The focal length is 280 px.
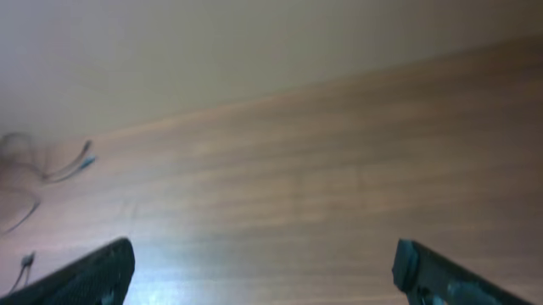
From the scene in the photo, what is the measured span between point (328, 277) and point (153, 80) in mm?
612

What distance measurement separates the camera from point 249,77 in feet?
2.266

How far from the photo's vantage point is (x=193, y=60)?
0.659 m

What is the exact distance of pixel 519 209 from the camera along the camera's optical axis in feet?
1.199

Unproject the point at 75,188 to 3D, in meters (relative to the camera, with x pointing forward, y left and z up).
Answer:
(0.664, 0.472, -0.089)

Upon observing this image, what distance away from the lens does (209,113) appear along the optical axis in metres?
0.733

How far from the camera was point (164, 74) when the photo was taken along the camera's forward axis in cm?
68.7

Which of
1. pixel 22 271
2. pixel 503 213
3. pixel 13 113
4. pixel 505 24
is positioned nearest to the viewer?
pixel 503 213

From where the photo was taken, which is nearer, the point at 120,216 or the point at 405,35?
the point at 120,216

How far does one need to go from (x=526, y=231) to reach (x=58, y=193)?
90.5 cm

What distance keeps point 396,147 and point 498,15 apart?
38.7cm

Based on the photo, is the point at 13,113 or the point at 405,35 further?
the point at 13,113

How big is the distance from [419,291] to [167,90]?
0.737 meters

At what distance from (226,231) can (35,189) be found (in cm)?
58.8

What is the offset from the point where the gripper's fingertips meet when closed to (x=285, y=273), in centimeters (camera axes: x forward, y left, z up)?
(29.6, -2.4, -13.8)

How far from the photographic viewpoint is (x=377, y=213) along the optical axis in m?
0.415

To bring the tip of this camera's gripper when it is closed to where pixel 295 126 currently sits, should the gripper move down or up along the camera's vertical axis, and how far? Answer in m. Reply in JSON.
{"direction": "up", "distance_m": 0.090}

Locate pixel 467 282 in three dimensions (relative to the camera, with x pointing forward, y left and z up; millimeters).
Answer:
(64, -47, -31)

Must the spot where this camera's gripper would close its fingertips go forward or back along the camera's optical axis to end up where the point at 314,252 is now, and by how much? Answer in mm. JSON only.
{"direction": "forward", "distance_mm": 306}

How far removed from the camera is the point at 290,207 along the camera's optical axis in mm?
466

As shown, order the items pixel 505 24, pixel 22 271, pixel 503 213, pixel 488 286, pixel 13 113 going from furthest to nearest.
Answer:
pixel 13 113 → pixel 505 24 → pixel 22 271 → pixel 503 213 → pixel 488 286

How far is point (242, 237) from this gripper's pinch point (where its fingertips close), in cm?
37.2

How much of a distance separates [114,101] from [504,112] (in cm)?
88.1

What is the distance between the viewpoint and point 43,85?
0.716 m

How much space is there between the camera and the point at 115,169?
0.674 metres

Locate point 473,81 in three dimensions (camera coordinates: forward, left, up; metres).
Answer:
(0.553, -0.415, 0.143)
